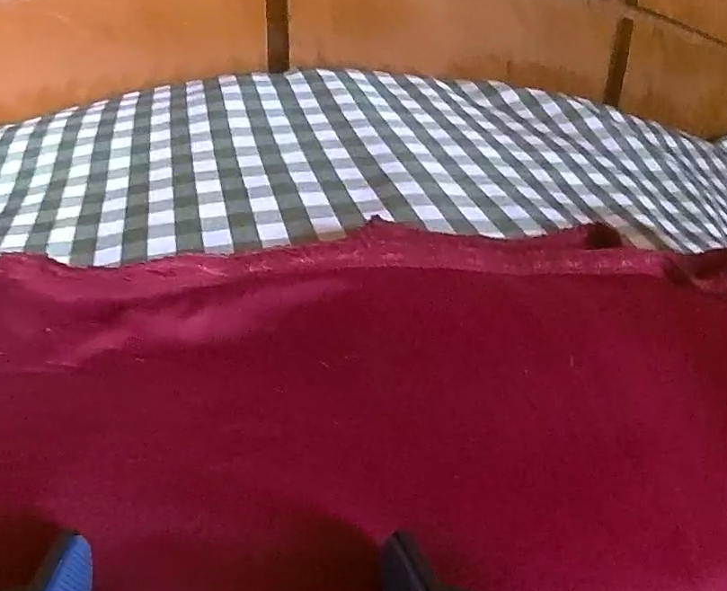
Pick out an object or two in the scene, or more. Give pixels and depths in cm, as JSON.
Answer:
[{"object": "red garment", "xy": [398, 450], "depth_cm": 15.5}]

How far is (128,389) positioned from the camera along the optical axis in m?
0.157

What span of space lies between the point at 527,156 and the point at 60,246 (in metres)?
0.330

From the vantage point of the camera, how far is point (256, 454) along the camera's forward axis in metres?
0.146

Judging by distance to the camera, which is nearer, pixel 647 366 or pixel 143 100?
pixel 647 366

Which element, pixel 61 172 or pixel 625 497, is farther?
pixel 61 172

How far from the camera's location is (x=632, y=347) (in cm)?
21.5

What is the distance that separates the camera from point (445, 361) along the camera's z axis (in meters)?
0.187

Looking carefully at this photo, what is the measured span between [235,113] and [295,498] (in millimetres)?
333

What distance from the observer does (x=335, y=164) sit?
35.3 centimetres

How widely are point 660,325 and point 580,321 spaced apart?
0.049 metres

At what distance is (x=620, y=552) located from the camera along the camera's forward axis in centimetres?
14.0

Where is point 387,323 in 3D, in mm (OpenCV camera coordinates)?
(9, 10, 197)

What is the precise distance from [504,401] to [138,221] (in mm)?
211

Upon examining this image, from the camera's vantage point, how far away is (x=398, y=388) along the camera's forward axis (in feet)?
0.571

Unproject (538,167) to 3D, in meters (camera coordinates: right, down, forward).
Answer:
(0.133, -0.099, 0.399)

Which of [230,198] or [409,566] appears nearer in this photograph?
[409,566]

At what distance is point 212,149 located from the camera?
35.6cm
